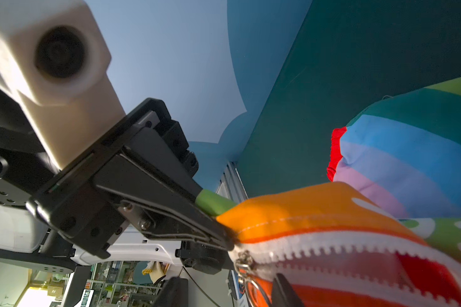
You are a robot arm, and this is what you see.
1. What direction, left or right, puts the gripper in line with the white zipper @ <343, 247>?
Right.
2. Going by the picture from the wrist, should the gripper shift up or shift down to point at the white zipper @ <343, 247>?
Up.
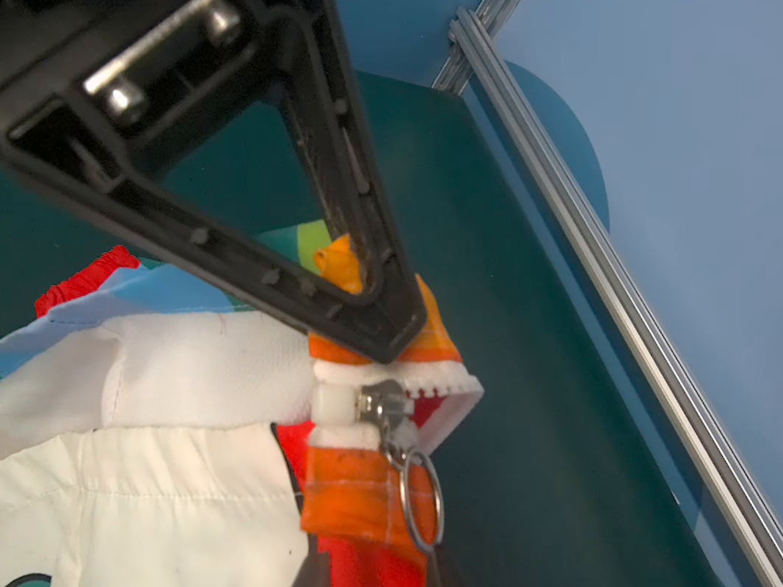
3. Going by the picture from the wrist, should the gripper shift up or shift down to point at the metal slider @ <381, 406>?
Up.
